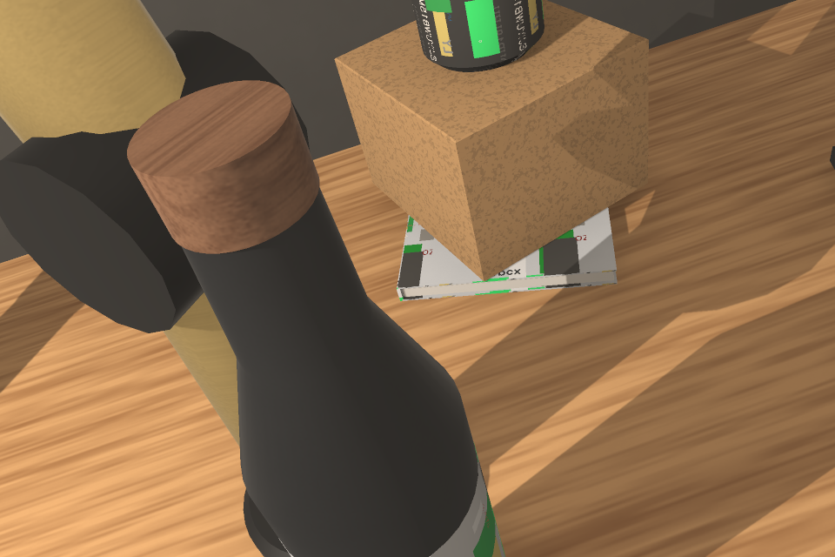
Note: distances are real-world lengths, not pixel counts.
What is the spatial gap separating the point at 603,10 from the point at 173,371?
0.494m

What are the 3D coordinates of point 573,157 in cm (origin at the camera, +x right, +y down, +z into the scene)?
(8.3, -6.4, 39.0)

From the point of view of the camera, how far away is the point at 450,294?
41.7 centimetres

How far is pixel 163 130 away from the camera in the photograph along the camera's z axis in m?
0.131

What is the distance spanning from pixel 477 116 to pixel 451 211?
2.29 inches

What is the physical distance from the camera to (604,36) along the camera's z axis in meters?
0.383

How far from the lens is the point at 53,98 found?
0.165 meters

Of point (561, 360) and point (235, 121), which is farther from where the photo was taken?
point (561, 360)

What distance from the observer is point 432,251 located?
1.418ft

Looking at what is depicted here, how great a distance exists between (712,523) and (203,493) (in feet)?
0.755

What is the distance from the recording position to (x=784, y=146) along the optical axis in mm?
450

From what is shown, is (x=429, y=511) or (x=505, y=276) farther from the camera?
(x=505, y=276)

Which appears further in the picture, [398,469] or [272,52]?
[272,52]

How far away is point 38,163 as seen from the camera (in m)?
0.163

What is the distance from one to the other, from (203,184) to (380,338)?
0.058 metres

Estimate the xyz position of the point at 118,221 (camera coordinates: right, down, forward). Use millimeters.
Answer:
(-66, -13, 163)

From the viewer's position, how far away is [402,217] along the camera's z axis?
47.9 cm
